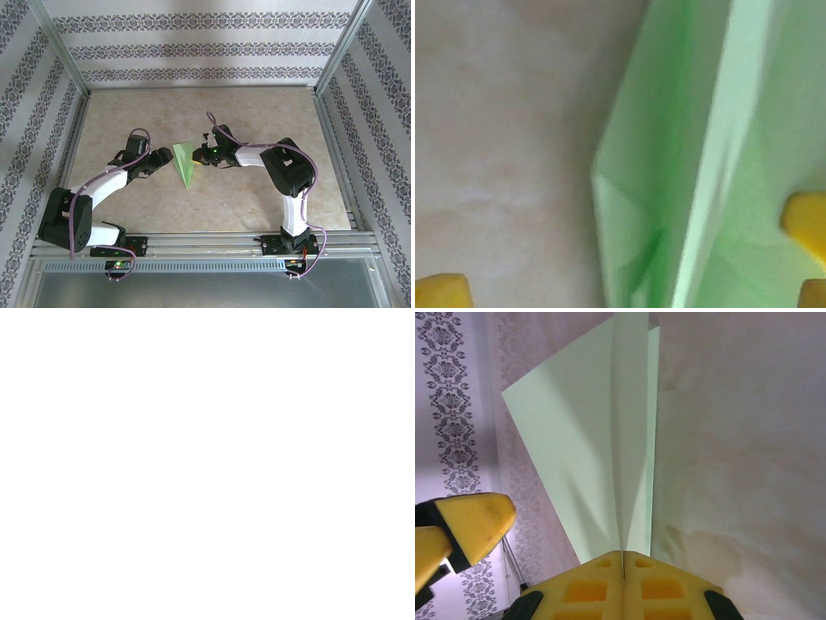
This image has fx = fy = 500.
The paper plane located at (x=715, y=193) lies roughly 87 mm from the fingertips.
